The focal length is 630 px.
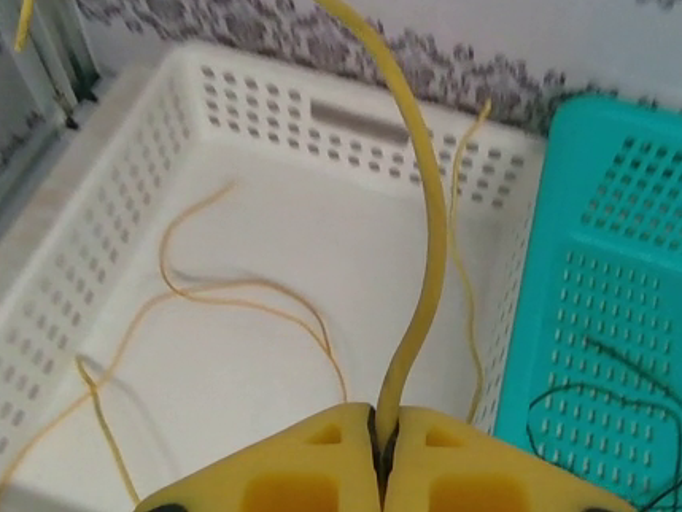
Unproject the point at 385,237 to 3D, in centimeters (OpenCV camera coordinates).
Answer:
(3.1, -1.3, 43.1)

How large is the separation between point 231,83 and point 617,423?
0.324m

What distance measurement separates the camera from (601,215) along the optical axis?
1.367 ft

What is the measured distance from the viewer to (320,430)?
3.31 inches

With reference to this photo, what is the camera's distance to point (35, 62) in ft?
1.548

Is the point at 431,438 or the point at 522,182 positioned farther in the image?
the point at 522,182

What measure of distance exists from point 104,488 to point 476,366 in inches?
8.75

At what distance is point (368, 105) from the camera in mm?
390

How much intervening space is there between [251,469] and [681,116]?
1.238ft

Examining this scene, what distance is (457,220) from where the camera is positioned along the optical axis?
43.9 centimetres

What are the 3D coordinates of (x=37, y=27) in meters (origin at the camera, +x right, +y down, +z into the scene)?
(-0.218, -0.164, 0.449)

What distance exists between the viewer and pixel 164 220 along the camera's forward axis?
1.408ft

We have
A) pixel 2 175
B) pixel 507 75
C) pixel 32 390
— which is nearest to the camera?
pixel 32 390

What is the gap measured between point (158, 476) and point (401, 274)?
0.188 metres

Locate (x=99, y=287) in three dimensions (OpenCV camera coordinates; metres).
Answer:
(-0.146, 0.018, 0.390)

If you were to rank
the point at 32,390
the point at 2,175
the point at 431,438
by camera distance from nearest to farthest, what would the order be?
the point at 431,438
the point at 32,390
the point at 2,175

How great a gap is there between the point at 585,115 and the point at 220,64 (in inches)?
9.04

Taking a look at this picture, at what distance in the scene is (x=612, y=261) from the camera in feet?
1.405

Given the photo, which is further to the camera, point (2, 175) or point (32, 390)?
point (2, 175)

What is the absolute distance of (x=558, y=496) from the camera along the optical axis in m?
0.066

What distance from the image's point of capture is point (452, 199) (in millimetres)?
429

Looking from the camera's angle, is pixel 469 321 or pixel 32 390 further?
pixel 469 321

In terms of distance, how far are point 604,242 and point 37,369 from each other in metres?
0.366
